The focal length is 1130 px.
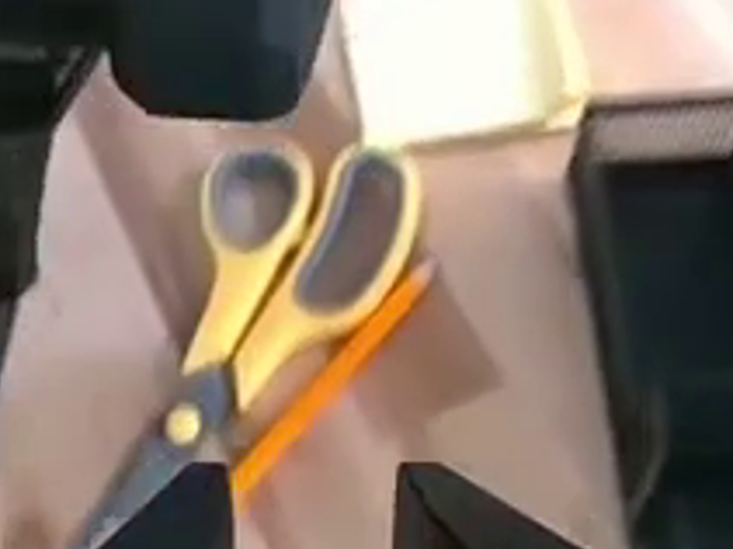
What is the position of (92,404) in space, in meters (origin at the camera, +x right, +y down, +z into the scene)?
(-0.086, 0.041, 0.343)

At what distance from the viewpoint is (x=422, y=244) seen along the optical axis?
1.225 feet

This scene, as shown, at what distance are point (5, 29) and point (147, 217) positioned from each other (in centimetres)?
18.2

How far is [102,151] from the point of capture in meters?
0.394

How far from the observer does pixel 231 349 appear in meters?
0.344

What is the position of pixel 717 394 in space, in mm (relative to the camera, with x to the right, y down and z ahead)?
(85, 30, 290)

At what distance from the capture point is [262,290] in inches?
13.92

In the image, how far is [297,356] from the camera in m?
0.351

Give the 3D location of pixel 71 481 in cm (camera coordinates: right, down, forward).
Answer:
(-8.9, 6.2, 32.9)

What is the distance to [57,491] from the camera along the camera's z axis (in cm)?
32.7

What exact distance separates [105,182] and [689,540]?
8.58 inches

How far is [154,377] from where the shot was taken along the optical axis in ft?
1.142

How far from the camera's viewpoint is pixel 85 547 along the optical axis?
1.047ft

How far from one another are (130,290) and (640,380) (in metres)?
0.161

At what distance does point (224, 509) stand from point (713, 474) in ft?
0.844

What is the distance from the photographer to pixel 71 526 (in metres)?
0.322
